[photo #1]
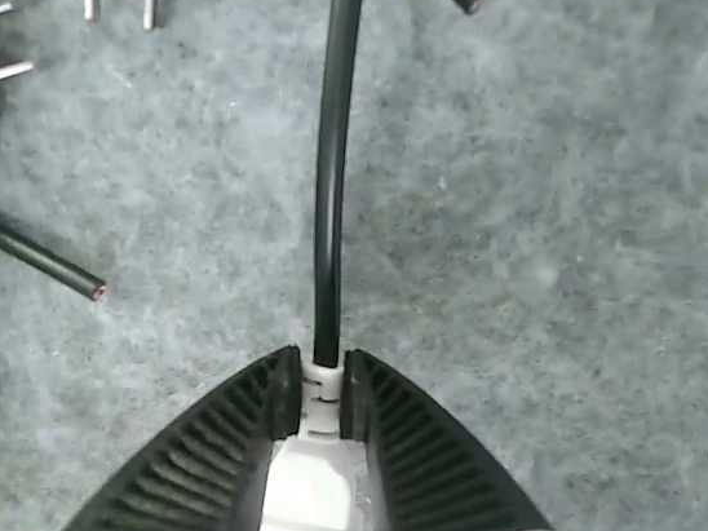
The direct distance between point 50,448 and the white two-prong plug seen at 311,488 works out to 2.8 inches.
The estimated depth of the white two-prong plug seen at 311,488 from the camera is 5.1 inches.
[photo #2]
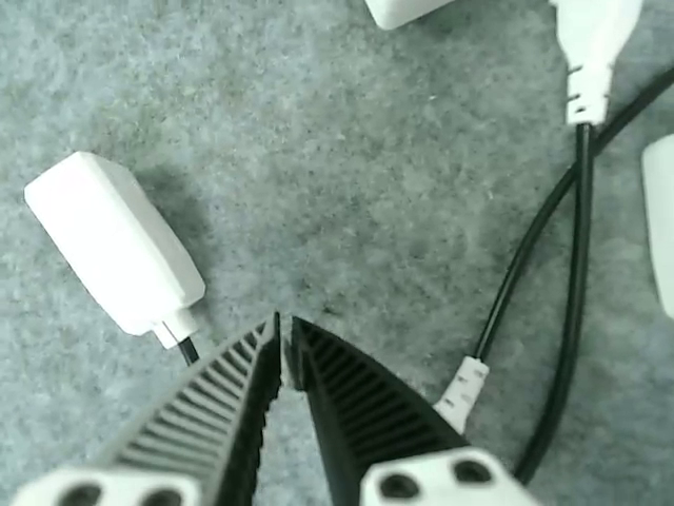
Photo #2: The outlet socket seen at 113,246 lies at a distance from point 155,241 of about 0.4 inches.
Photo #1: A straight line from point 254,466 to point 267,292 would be 2.1 inches long.
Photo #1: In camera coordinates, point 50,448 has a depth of 6.0 inches.
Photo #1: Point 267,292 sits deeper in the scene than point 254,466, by 1.9 inches.
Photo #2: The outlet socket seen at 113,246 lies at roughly 4.9 inches from the camera.
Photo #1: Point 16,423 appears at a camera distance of 5.9 inches.
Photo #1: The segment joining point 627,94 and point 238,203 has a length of 3.6 inches.
